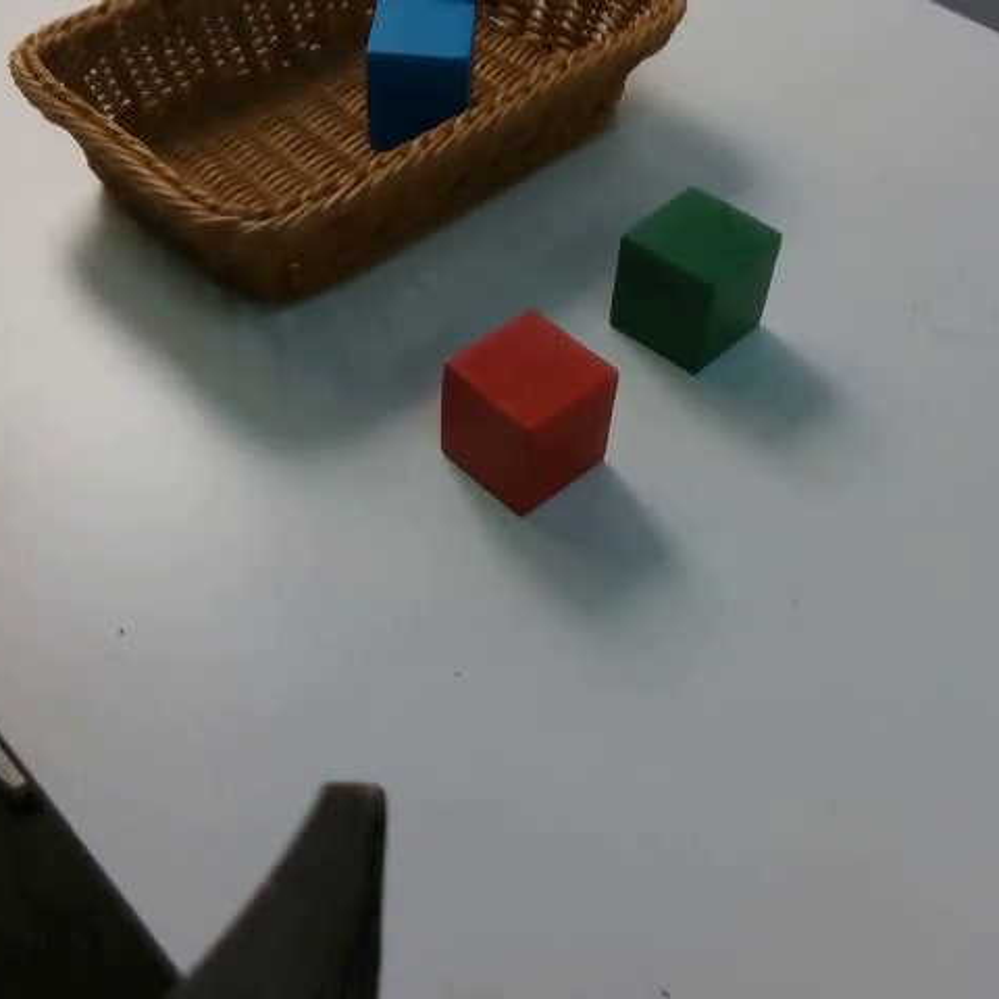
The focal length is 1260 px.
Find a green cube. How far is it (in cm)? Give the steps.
Pixel: (696, 275)
Edges: (652, 350), (731, 206)
Apparent size = √((731 − 652)² + (350 − 206)²) = 164 px
Physical size ≈ 6.9 cm
Distance = focal length × physical size / apparent size = 1260 × 6.9 / 164 = 53.0 cm
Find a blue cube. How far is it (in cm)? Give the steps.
Pixel: (419, 61)
Edges: (367, 74), (471, 74)
Apparent size = 471 − 367 = 104 px
Physical size ≈ 4.9 cm
Distance = focal length × physical size / apparent size = 1260 × 4.9 / 104 = 59.4 cm
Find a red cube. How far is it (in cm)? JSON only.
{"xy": [529, 408], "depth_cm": 47.1}
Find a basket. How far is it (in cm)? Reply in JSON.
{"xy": [254, 234], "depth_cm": 51.5}
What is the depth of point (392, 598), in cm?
47.4
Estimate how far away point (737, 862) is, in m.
0.410
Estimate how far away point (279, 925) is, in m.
0.090
